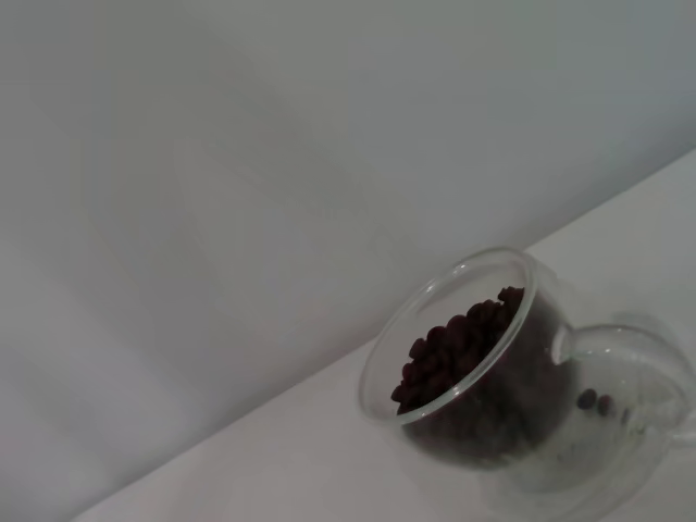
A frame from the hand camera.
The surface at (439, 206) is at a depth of 18.1 inches.
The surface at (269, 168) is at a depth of 17.6 inches.
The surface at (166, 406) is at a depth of 22.8 inches.
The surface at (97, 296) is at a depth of 20.1 inches.
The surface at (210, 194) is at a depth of 18.1 inches.
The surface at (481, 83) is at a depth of 16.1 inches.
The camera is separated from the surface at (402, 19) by 15.2 inches.
